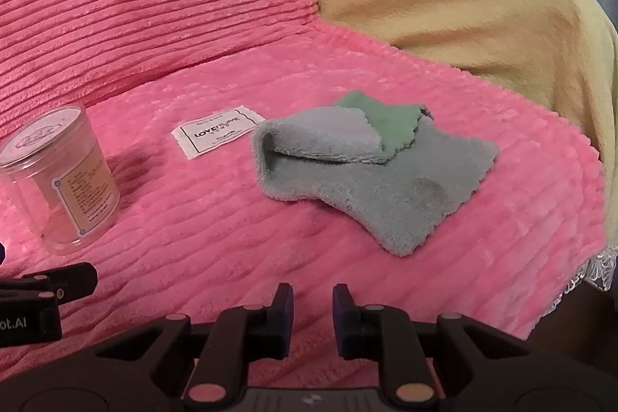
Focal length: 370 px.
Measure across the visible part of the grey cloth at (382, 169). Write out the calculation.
True size ≈ 14.6 cm
Edge pixels: (273, 119), (459, 205)
Size in pixels = √((459 − 273)² + (205 − 119)²) = 205 px
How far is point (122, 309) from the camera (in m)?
0.20
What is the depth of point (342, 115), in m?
0.28
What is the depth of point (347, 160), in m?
0.26
